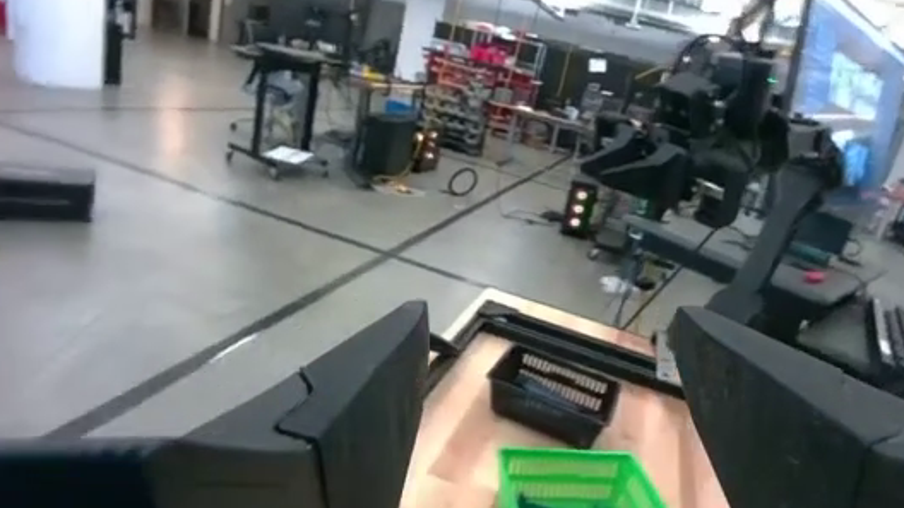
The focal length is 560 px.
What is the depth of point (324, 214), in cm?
364.8
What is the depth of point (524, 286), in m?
3.246
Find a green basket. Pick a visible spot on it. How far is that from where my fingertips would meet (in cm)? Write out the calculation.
Where the fingertips would meet: pixel (554, 326), depth ≈ 11.0 cm
Green basket: pixel (588, 483), depth ≈ 56.9 cm
Ahead = object depth - fingertip depth = 56.9 - 11.0 = 45.9 cm
Right of the fingertips ≈ 7.8 cm
Down from the fingertips ≈ 24.3 cm
Straight-line distance = √(ahead² + right² + down²) = √(45.9² + 7.8² + 24.3²) = 52.5 cm
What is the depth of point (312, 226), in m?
3.423
